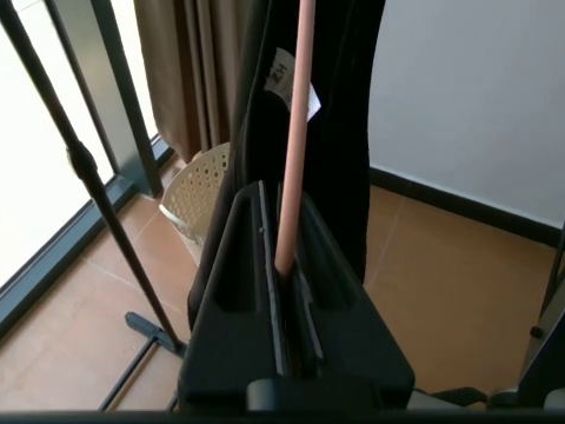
Looking from the camera, how much further away is the surface at x=476, y=262 than the surface at x=491, y=84? I need it in millimeters. -> Approximately 250 mm.
Between the surface at x=526, y=60 and the surface at x=392, y=35, what's the distance? I need it in millimeters. -> Around 352 mm.
So how far away from us is the surface at x=392, y=35 in this picture? I need it in millimeters. -> Roughly 1156 mm.
Tell me how far it is between the surface at x=476, y=262 and the surface at x=469, y=203. I need it in millimeters. -> It's about 215 mm.
What's the range from the camera to the surface at x=119, y=50? I need it in millimeters. -> The surface at x=119, y=50 sits about 1084 mm away.
Determine the distance from the surface at x=491, y=84 to the surface at x=119, y=50. I need it in millimeters. -> 1077 mm
Quick one: depth of the surface at x=469, y=203? I need it in millimeters. -> That's 1461 mm.
